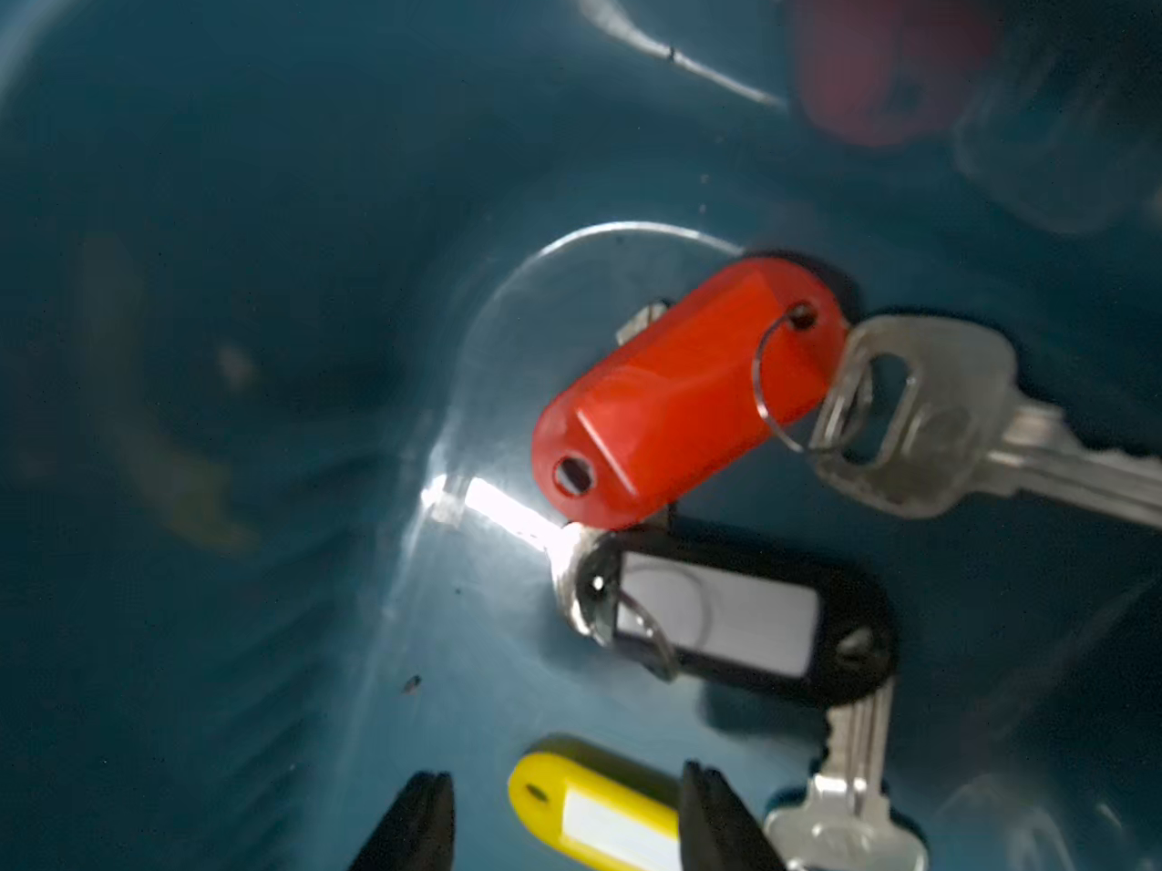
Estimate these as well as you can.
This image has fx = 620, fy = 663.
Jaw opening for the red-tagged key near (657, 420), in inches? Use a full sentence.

Edge to edge, the red-tagged key near (657, 420) spans 0.8 in.

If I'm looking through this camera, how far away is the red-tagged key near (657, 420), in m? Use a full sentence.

The red-tagged key near (657, 420) has a depth from the camera of 0.084 m.

